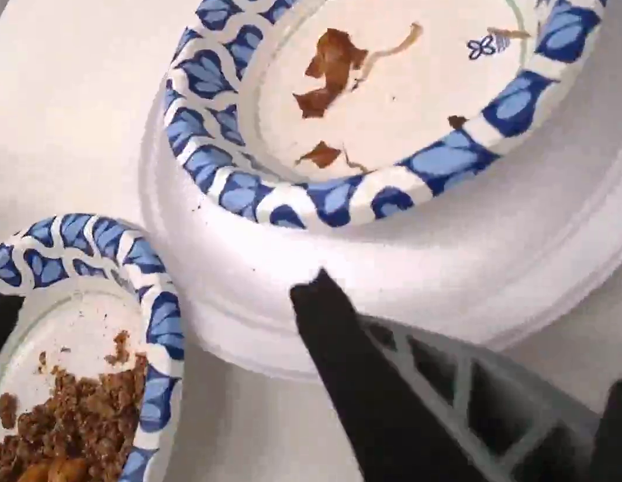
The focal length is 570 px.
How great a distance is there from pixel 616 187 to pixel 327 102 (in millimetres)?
125

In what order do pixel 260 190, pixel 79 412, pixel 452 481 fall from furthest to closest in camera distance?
pixel 79 412 → pixel 260 190 → pixel 452 481

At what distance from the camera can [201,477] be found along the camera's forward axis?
0.23m

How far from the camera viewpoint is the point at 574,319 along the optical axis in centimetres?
19.8

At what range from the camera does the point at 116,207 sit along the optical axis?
320 millimetres

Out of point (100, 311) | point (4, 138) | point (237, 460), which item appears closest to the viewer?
point (237, 460)

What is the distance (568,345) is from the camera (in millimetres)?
195

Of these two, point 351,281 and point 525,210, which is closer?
point 525,210

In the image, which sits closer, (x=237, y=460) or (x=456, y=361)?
(x=456, y=361)

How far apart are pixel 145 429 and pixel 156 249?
0.08 metres

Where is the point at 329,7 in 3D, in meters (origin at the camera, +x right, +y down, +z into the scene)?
(0.014, -0.118, 0.286)

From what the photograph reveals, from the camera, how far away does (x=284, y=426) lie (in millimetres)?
222

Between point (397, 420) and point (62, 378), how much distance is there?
0.763 feet

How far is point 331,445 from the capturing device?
0.699ft

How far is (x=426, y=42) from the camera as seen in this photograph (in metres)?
0.25

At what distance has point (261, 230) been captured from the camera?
0.845 ft

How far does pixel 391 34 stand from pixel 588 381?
0.16 meters

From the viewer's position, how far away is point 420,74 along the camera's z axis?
0.25m

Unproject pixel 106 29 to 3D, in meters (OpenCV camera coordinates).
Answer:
(-0.158, -0.171, 0.424)

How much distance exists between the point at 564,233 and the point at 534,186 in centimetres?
2.9

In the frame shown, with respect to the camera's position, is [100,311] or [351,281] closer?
[351,281]

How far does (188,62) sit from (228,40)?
2.8 centimetres

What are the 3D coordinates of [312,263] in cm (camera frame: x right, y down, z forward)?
(0.2, 0.9, 23.8)
